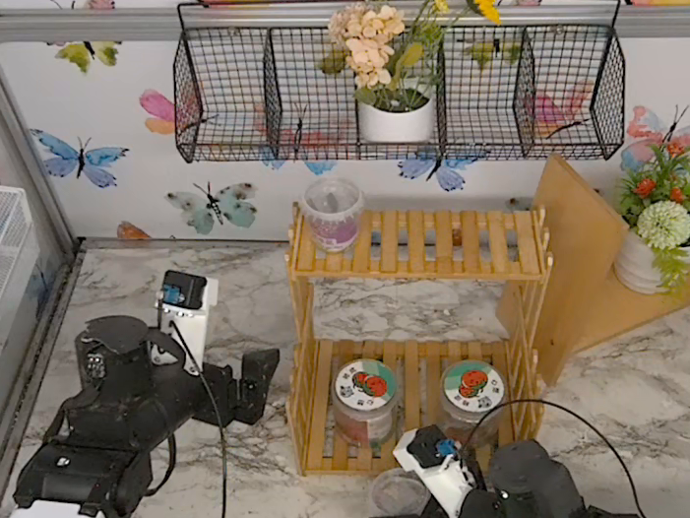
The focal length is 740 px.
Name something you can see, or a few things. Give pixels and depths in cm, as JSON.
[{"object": "purple seed jar", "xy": [333, 204], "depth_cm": 80.7}, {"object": "wooden corner shelf", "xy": [573, 296], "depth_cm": 95.5}, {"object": "potted red green flowers", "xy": [662, 202], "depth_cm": 95.9}, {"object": "white pot peach flowers", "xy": [390, 57], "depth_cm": 84.2}]
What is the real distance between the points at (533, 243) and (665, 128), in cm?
40.7
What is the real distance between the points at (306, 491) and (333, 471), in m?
0.04
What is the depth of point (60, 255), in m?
1.26
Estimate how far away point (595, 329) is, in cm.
103.1
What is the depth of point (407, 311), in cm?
114.6
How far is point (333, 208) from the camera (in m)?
0.80
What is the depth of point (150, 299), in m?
1.16
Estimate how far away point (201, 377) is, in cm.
69.1
